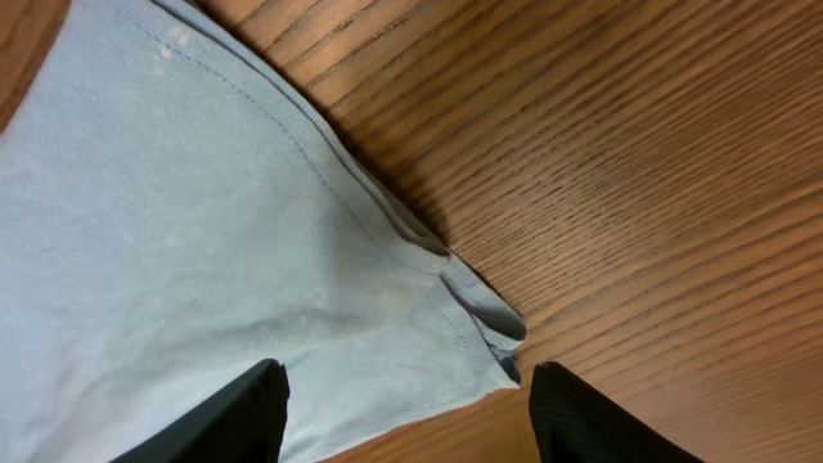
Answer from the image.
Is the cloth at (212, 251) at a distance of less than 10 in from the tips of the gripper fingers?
Yes.
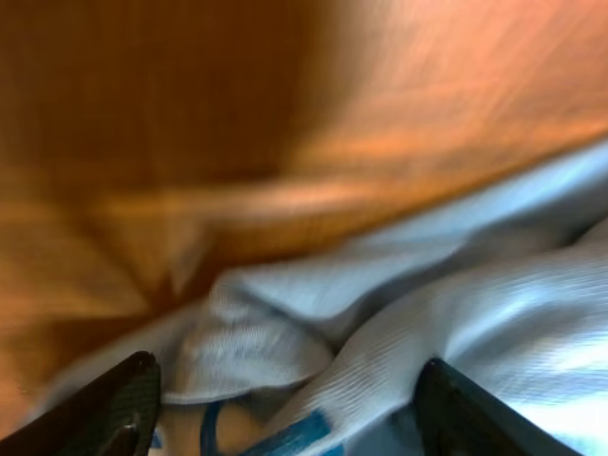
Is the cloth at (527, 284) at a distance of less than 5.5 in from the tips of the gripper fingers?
Yes.
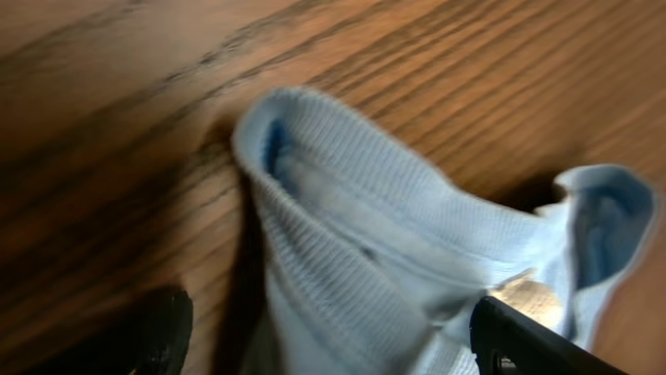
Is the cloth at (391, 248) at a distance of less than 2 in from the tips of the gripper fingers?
Yes.
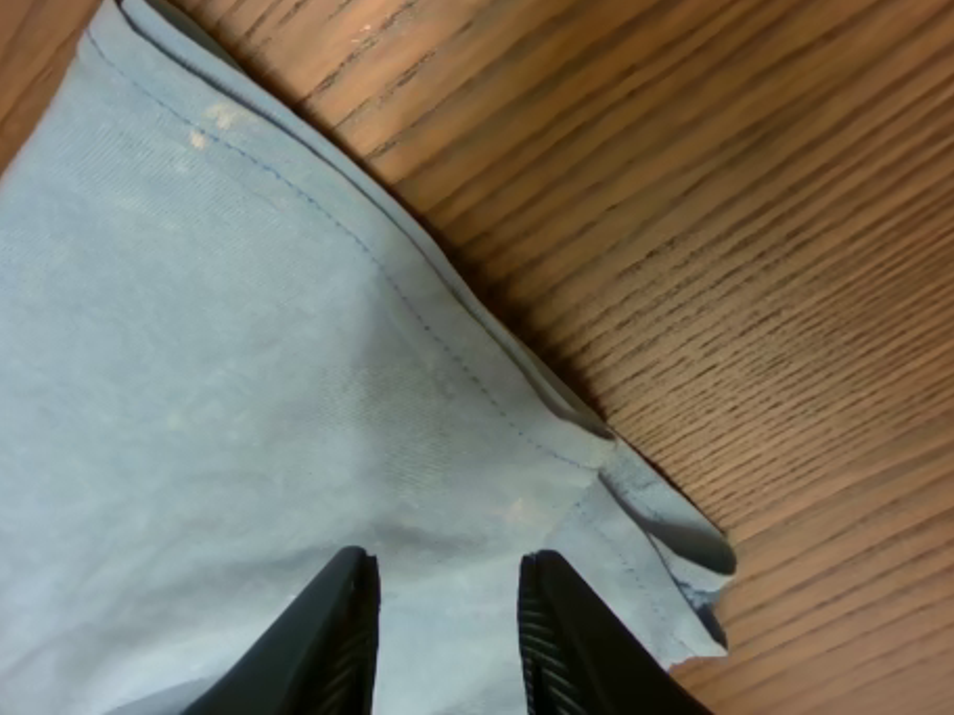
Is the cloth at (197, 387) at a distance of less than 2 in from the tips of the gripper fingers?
No.
